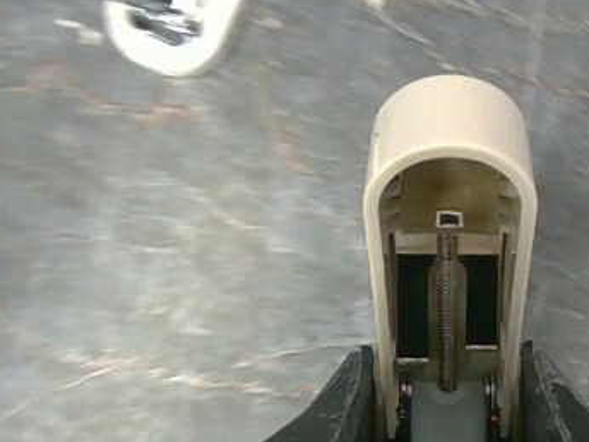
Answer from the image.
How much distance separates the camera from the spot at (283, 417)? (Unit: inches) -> 7.6 in
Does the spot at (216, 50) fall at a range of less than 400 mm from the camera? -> yes
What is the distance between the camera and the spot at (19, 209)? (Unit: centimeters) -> 20.8 cm
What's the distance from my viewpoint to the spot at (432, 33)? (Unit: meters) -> 0.189 m
